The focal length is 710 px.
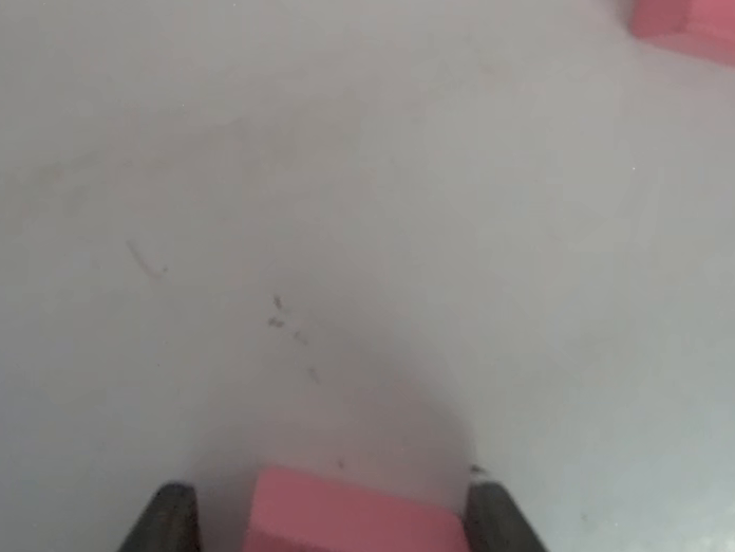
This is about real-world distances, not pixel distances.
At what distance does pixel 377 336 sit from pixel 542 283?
0.023m

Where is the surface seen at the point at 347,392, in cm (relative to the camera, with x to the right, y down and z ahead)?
(-0.3, 1.4, 10.2)

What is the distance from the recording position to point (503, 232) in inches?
3.85

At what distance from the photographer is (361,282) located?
0.098m

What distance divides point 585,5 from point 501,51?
12mm

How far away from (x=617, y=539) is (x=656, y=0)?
0.069 m

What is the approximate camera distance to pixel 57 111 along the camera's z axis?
0.296 ft

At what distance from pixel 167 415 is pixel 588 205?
63 mm

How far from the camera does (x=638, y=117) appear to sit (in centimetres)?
9.5

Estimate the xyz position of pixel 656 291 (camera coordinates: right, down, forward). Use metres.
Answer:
(0.039, 0.001, 0.101)

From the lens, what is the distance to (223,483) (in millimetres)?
104

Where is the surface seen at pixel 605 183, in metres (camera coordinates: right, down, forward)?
(0.032, -0.012, 0.097)

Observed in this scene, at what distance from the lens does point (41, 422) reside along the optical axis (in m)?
0.100

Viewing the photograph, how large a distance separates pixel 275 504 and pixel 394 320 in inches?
1.02

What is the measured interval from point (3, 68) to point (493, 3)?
0.214 ft

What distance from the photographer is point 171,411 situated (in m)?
0.101

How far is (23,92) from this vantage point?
89 millimetres

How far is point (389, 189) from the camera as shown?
0.313ft
